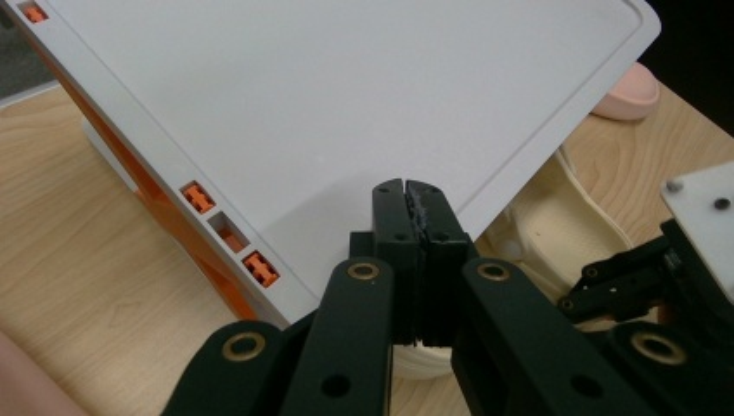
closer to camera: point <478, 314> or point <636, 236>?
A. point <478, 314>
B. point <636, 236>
A

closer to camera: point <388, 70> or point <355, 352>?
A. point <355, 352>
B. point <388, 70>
A

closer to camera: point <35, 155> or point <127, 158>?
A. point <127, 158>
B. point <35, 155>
A

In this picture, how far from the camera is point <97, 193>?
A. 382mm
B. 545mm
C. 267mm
C

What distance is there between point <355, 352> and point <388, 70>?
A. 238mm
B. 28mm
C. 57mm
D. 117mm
D

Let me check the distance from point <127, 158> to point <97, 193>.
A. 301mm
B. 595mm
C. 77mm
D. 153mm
D

